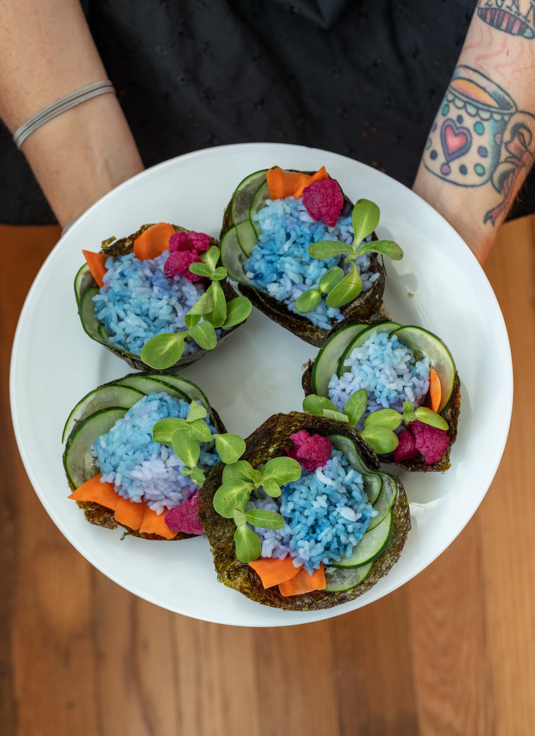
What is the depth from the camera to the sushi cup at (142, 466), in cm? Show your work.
Opposite edges: (145, 372), (145, 538)
True size parallel to the image plane ≈ 8.7 cm
Apparent size = 538 - 372 = 166 px
Focal length ≈ 1020 px
Distance from the camera = focal length * true size / apparent size = 1020 * 8.7 / 166 = 53.5 cm
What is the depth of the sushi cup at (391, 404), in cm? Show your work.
Opposite edges: (302, 403), (460, 403)
True size parallel to the image plane ≈ 8.3 cm
Apparent size = 460 - 302 = 158 px
Distance from the camera = focal length * true size / apparent size = 1020 * 8.3 / 158 = 53.6 cm
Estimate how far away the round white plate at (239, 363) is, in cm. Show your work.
Opposite edges: (9, 385), (511, 385)
True size parallel to the image plane ≈ 27.9 cm
Apparent size = 511 - 9 = 502 px
Distance from the camera = focal length * true size / apparent size = 1020 * 27.9 / 502 = 56.7 cm
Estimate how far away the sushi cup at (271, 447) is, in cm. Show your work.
Opposite edges: (199, 510), (409, 510)
True size parallel to the image plane ≈ 10.7 cm
Apparent size = 409 - 199 = 210 px
Distance from the camera = focal length * true size / apparent size = 1020 * 10.7 / 210 = 52.0 cm
